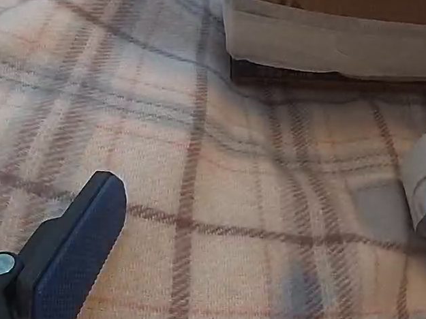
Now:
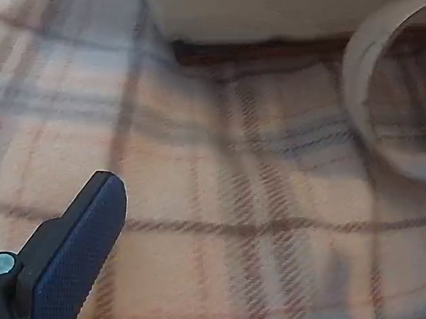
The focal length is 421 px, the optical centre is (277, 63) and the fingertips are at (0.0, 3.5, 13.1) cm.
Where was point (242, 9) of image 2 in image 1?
[311, 42]
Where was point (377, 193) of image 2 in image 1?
[412, 219]
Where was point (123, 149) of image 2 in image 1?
[197, 156]
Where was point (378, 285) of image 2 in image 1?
[407, 299]
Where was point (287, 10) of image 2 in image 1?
[349, 49]
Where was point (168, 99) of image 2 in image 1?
[229, 113]
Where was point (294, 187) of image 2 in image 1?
[343, 206]
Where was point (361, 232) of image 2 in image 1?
[398, 251]
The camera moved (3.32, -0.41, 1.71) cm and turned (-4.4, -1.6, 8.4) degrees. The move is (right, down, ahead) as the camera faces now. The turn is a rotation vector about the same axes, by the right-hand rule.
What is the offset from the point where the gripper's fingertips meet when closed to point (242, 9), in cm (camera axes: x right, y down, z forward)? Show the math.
In image 1: (311, 42)
Lens distortion: small
Without the rotation = (311, 42) rotated by (4.4, 1.6, -8.4) degrees = (317, 4)
Shift in x = 317 - 242 = 75 px
Pixels from centre = 317 - 277 = 40 px
Depth = (focal length * move right - pixels from centre * move ahead) / shift = (421 * 3.32 - 40 * 1.71) / 75 = (1397.72 - 68.4) / 75 = 1329.32 / 75 = 17.7 cm
Right of the camera = (x - centre x) * depth / focal length = (242 - 277) * 17.7 / 421 = -1.5 cm
Down from the camera = (y - centre y) * depth / focal length = (9 - 63) * 17.7 / 421 = -2.3 cm
From the fingertips = (right, down, depth) - fingertips = (-1.5, -2.3, 17.7) - (0.0, 3.5, 13.1) = (-1.5, -5.8, 4.6) cm
Between the fingers? no
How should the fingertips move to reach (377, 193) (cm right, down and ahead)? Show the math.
In image 1: (412, 219)
Lens distortion: too large to triangulate
Depth by eye: about 16.3 cm
Right of the camera: about 4.1 cm
Down from the camera: about 5.3 cm
From the fingertips = (right, down, depth) - fingertips = (4.1, 5.3, 16.3) - (0.0, 3.5, 13.1) = (4.1, 1.8, 3.2) cm
Between the fingers? no
